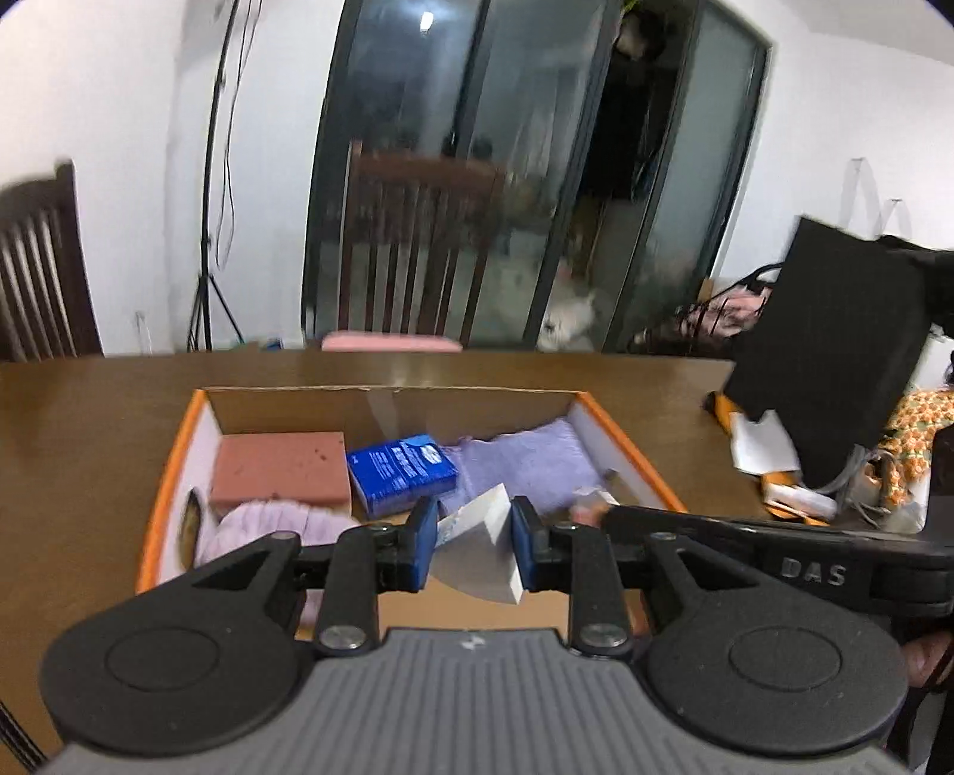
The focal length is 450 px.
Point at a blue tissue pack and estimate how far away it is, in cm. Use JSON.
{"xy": [403, 474], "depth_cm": 31.7}
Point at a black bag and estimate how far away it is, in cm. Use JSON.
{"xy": [835, 358], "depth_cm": 43.6}
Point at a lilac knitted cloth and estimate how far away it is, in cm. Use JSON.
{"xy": [525, 462], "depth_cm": 35.2}
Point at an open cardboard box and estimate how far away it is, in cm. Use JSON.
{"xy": [179, 453], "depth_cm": 22.6}
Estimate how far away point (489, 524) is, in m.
0.132
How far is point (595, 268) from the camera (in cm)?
247.5
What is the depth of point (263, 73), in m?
1.131
